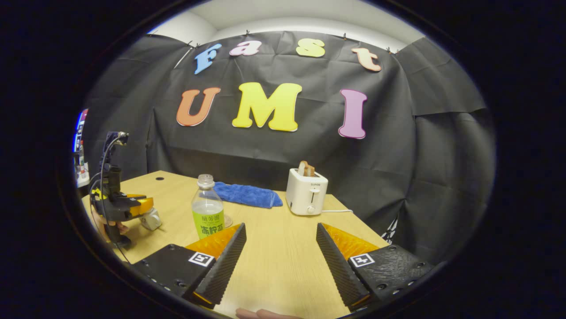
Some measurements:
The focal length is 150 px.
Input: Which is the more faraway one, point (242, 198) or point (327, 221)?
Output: Point (242, 198)
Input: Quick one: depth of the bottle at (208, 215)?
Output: ~0.250 meters
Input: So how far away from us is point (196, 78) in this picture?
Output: ~0.728 meters
